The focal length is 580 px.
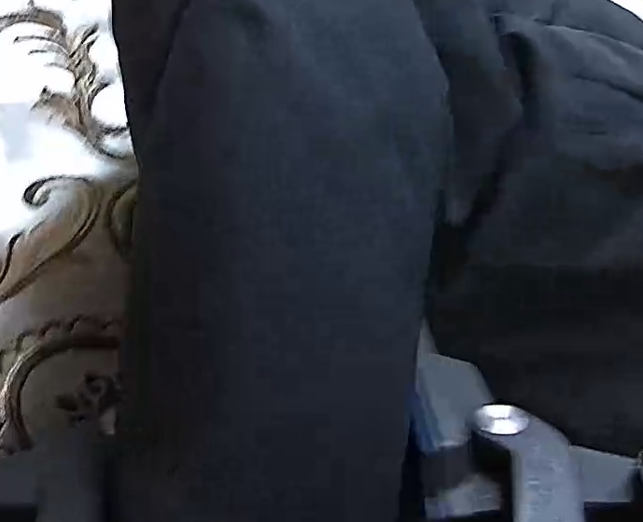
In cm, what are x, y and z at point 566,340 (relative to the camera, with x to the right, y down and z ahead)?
(6.2, 2.2, 13.7)

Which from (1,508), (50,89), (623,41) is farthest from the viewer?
(50,89)

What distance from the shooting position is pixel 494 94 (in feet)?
0.47

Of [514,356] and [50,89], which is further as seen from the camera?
[50,89]

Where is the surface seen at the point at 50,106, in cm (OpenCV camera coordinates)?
(-11.1, -6.0, 21.1)

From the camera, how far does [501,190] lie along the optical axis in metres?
0.14

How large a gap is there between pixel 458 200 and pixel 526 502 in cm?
8.7

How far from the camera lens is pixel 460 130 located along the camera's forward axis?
14.0 centimetres

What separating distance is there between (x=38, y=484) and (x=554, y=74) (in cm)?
15.7

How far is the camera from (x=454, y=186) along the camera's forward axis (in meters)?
0.14

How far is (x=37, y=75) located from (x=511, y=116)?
19.6 centimetres

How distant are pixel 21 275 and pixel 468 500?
5.99 inches

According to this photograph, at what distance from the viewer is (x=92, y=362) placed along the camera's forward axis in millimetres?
160

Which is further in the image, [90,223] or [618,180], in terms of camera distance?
[90,223]

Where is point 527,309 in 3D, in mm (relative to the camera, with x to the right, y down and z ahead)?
(51, 13, 137)

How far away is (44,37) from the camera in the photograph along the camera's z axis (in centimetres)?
23.5

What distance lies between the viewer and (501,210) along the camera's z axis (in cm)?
13.9

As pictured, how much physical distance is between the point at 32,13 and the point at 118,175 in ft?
0.43

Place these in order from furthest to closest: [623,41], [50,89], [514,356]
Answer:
[50,89] > [623,41] > [514,356]

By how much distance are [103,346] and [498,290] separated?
0.369 feet

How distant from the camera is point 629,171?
14.8cm

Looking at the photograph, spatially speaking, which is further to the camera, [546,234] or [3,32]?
[3,32]

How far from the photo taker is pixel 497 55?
0.15 metres
